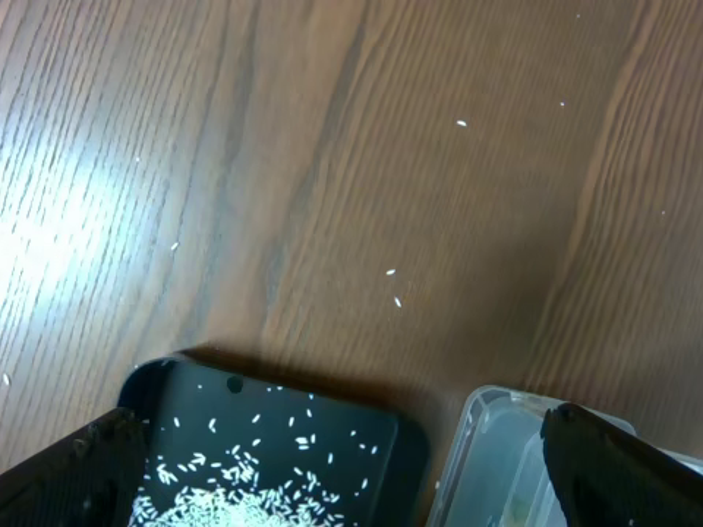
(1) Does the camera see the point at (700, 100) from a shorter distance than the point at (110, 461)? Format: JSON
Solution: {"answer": false}
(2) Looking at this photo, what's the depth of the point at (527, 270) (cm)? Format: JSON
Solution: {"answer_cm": 34.9}
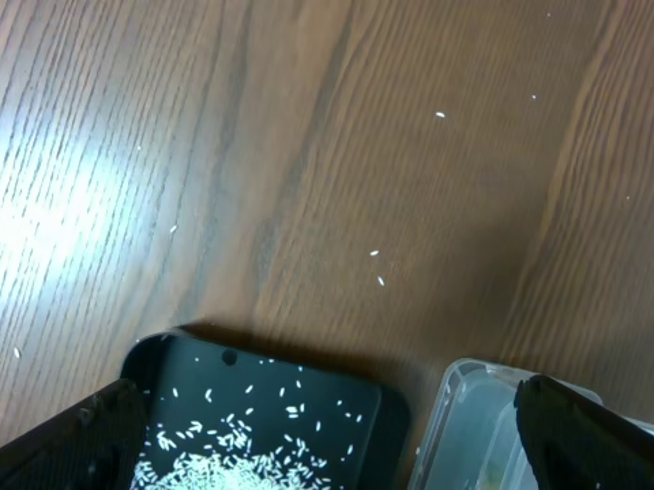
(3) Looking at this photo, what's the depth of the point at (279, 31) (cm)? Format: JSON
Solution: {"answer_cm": 30.9}
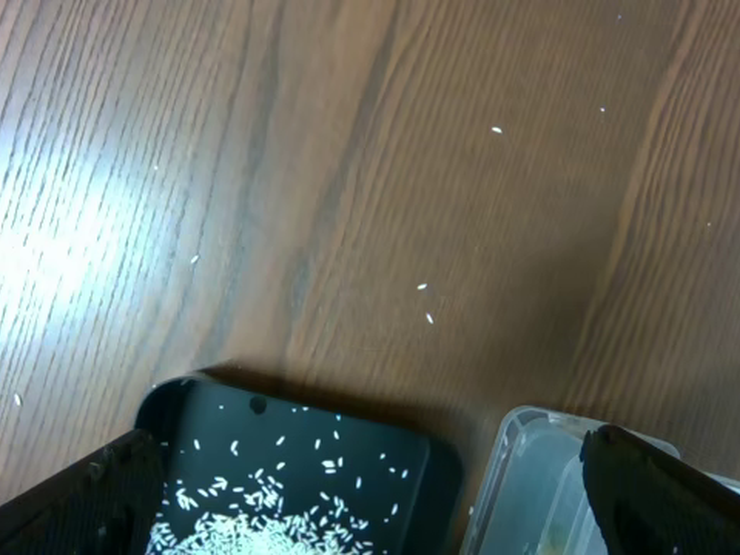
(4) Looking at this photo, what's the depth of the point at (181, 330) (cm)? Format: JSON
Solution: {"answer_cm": 30.4}
